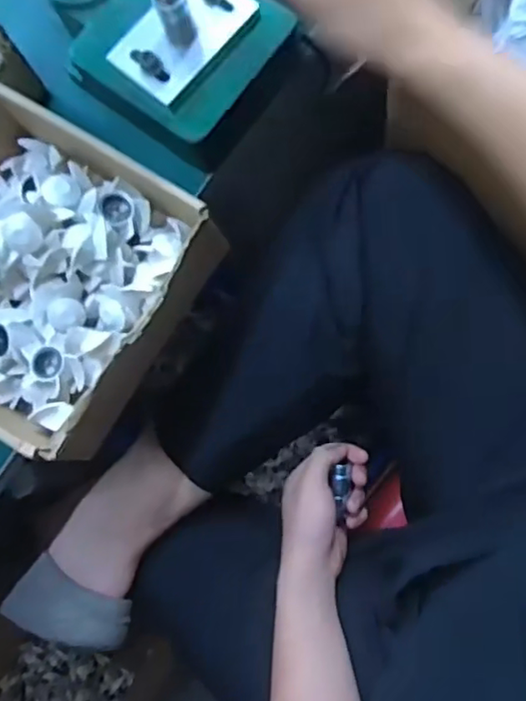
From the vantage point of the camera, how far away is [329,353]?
52.8 centimetres

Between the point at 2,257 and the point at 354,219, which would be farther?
the point at 354,219

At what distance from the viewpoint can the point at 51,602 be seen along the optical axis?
0.571m

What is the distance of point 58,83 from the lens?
1.831ft

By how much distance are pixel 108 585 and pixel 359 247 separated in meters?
0.374

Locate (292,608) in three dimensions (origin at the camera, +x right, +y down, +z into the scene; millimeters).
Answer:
(27, 219, 511)

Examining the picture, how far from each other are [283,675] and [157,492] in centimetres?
19.5

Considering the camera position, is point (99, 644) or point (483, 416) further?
point (99, 644)

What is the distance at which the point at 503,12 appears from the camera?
64.0cm

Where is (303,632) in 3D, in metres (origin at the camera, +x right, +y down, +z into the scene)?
(0.035, 0.235, 0.500)

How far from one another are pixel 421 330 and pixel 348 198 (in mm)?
125

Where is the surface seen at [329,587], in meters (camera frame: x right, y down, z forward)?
(0.059, 0.207, 0.524)

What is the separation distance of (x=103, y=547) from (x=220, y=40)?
1.410 feet

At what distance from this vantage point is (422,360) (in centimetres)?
52.1

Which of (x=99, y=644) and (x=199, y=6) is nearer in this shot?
(x=199, y=6)

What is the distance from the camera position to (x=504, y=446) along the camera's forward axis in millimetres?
485

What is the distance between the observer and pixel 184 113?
18.64 inches

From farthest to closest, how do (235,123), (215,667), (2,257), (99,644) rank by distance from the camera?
(215,667)
(99,644)
(235,123)
(2,257)

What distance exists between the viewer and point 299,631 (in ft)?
1.645

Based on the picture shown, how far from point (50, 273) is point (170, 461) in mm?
203

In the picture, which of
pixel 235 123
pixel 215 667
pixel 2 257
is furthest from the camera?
pixel 215 667

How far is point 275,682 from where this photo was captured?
1.622 ft

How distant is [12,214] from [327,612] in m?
0.385
